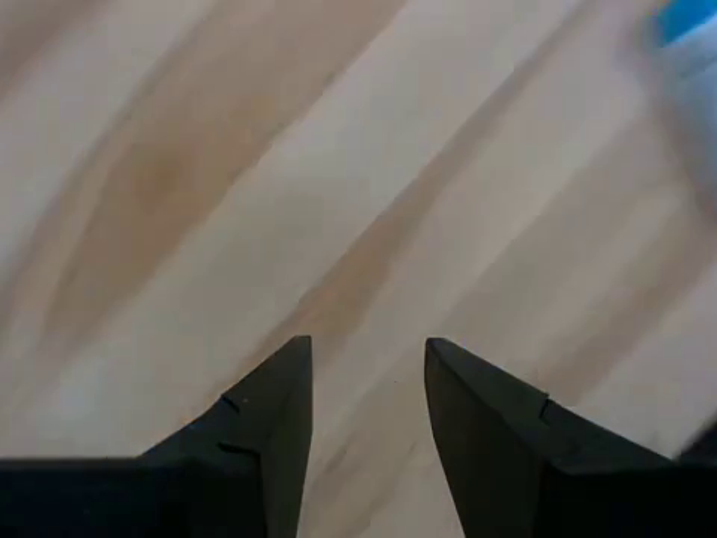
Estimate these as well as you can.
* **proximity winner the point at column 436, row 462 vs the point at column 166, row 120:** point at column 166, row 120
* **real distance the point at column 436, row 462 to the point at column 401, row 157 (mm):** 127
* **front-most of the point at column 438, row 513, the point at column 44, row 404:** point at column 44, row 404
